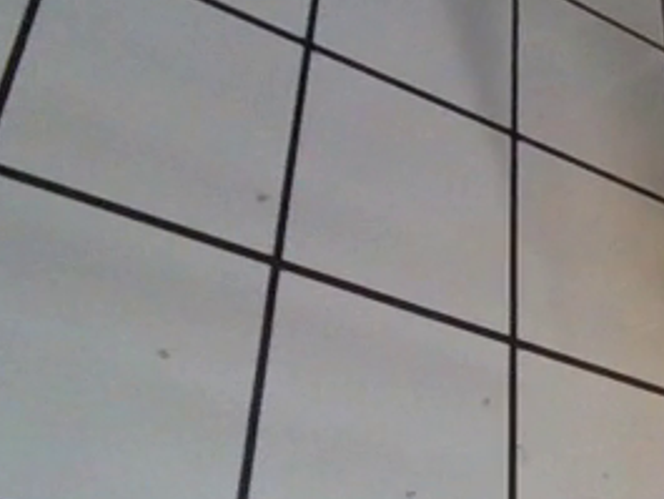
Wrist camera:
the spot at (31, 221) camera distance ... 30.8 centimetres
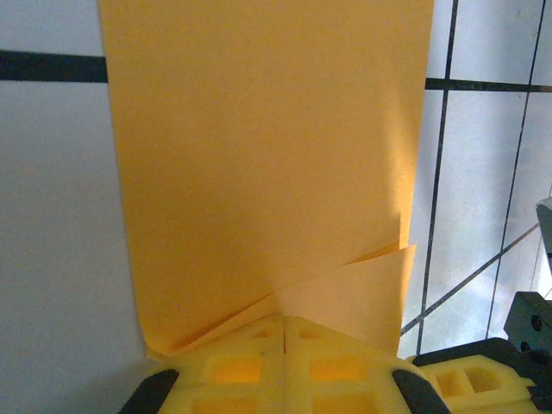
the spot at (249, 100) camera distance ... 7.4 centimetres
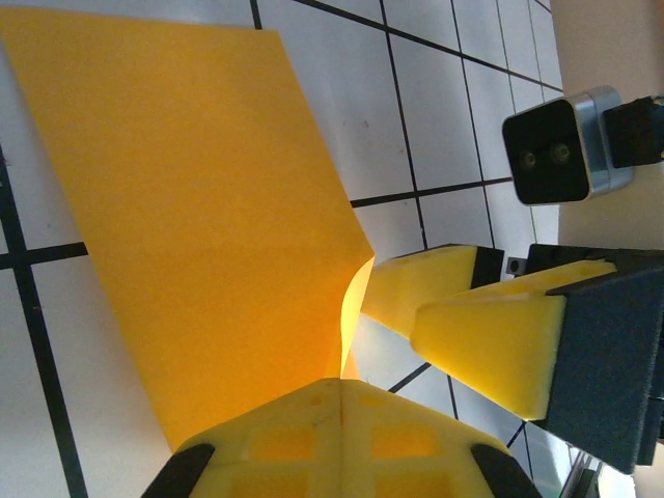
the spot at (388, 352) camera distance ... 21.7 centimetres
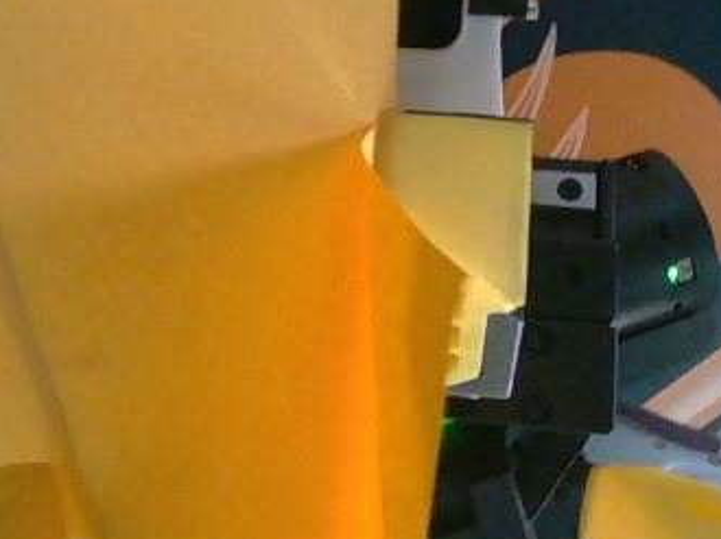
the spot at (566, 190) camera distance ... 21.7 centimetres
